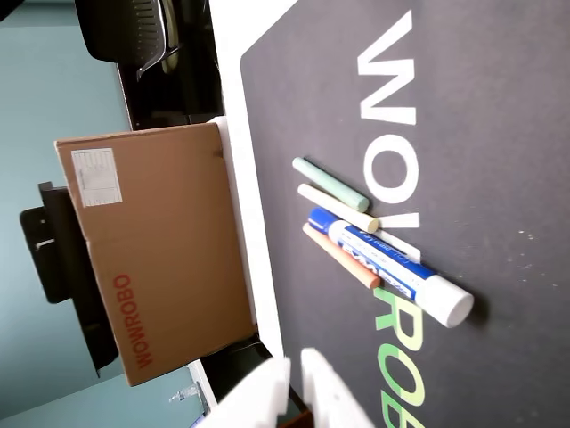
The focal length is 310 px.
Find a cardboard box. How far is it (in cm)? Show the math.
Position in the image: (152, 259)
Endpoints: (135, 131), (201, 357)
Apparent size = sqrt((201 - 135)**2 + (357 - 131)**2) = 235 px
Real size ~ 39.0 cm
Depth = focal length * real size / apparent size = 310 * 39.0 / 235 = 51.4 cm
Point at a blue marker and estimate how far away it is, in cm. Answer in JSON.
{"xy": [391, 267], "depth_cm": 16.4}
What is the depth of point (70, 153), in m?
0.399
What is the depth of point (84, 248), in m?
0.445
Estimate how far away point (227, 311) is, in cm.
55.9
